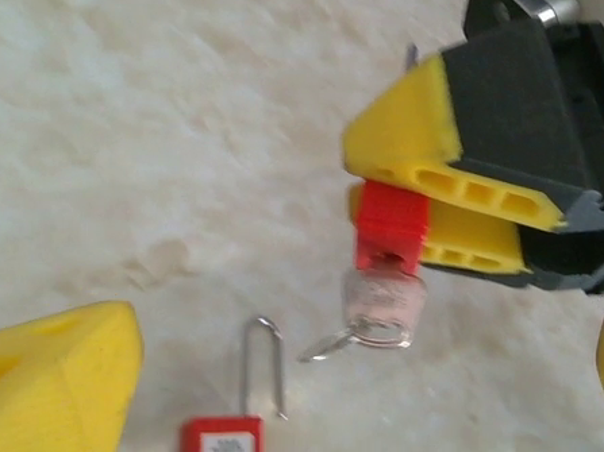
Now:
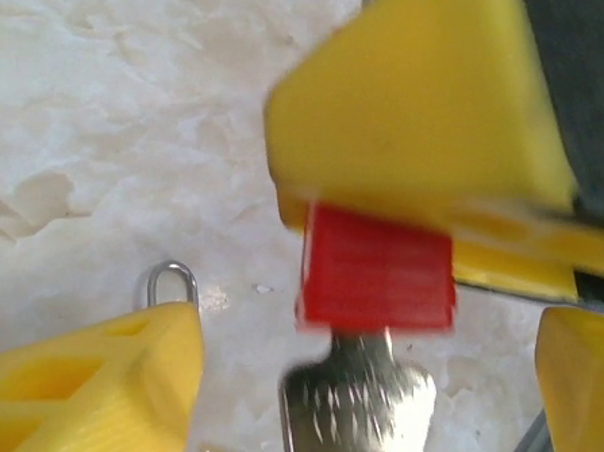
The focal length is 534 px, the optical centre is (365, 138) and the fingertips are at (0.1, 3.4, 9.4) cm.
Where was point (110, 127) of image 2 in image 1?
[216, 204]
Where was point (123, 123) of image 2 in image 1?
[226, 201]
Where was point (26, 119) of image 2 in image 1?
[157, 197]
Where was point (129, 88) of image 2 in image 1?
[231, 173]
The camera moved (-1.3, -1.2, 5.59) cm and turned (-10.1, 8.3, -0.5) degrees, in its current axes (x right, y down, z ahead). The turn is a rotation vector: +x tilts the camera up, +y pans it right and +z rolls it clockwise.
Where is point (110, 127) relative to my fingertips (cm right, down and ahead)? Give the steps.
In image 1: (216, 204)
Lens distortion: small, but the shift is too small to rely on once the turn is undone
Estimated depth ≈ 28.8 cm
Right of the camera = (x − centre x) × depth / focal length = (110 − 365) × 28.8 / 534 = -13.8 cm
Down from the camera = (y − centre y) × depth / focal length = (127 − 138) × 28.8 / 534 = -0.6 cm
From the fingertips = (right, down, depth) − fingertips = (-13.8, -0.6, 28.8) − (0.1, 3.4, 9.4) = (-13.9, -4.0, 19.4) cm
Would closing now pinch that exact spot? no
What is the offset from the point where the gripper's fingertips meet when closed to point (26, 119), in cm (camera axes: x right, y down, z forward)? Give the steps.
In image 1: (157, 197)
Lens distortion: small, but the shift is too small to rely on once the turn is undone
Estimated depth ≈ 26.0 cm
Right of the camera ≈ -16.7 cm
Down from the camera ≈ -0.9 cm
From the fingertips = (right, down, depth) − fingertips = (-16.7, -0.9, 26.0) − (0.1, 3.4, 9.4) = (-16.8, -4.3, 16.6) cm
Would closing now pinch that exact spot? no
